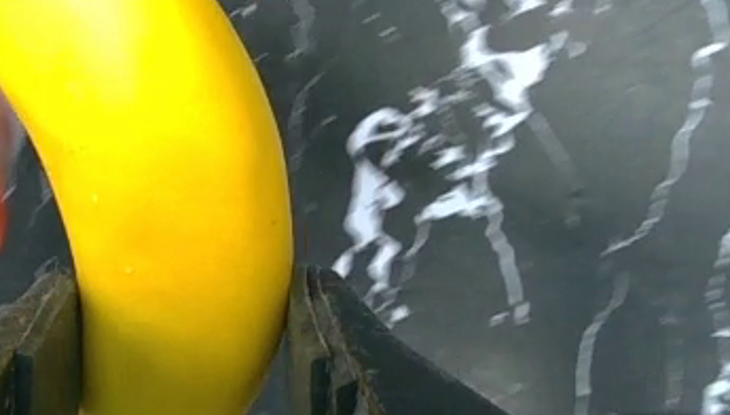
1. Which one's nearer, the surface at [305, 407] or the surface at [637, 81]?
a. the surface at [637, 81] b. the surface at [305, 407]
b
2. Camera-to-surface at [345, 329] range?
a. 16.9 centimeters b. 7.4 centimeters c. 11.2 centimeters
c
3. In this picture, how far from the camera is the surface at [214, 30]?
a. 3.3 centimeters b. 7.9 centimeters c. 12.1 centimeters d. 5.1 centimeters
c
